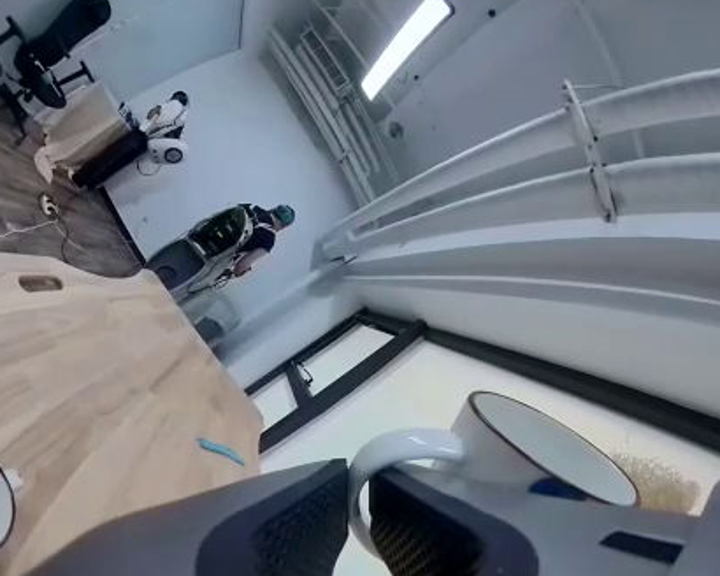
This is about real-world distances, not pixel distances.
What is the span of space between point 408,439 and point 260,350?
2373 millimetres

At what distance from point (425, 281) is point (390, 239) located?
556mm

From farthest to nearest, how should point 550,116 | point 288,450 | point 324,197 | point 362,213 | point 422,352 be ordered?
point 324,197 → point 362,213 → point 422,352 → point 288,450 → point 550,116

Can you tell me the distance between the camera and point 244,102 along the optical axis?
9.607 feet

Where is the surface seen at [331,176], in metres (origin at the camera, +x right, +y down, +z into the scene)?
(-0.369, -1.468, 3.426)

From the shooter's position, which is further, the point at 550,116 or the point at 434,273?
the point at 434,273

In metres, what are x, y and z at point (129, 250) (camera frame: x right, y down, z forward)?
(-2.615, -0.529, 2.492)

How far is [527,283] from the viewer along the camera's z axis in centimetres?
96.5

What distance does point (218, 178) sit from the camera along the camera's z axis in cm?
288.7

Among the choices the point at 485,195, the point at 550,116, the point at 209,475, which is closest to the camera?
the point at 209,475

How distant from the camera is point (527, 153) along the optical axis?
0.832 meters

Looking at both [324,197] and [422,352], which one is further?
[324,197]

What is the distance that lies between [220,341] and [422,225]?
90.44 inches

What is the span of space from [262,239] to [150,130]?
190.1 centimetres

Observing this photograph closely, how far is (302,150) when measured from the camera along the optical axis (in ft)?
10.709

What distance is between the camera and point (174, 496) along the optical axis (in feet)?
0.989

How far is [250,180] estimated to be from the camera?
3.031 meters

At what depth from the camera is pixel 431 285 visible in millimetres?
1466

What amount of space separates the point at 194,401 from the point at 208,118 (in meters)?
3.498

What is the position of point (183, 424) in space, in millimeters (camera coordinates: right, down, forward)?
(-404, 298, 484)

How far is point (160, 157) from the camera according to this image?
2.386 m

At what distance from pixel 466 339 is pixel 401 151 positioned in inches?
100.39

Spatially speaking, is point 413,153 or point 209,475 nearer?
point 209,475
